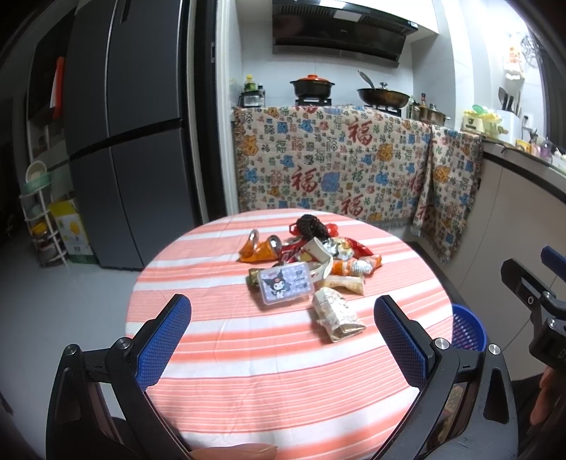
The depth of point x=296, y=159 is 909 mm.
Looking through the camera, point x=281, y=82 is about 1188 mm away.
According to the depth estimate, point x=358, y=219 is 1082 mm from the camera.
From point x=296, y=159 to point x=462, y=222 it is 825 mm.
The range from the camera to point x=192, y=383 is 238 mm.
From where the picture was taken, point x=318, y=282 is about 399 mm away.
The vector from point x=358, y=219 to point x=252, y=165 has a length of 587 mm.
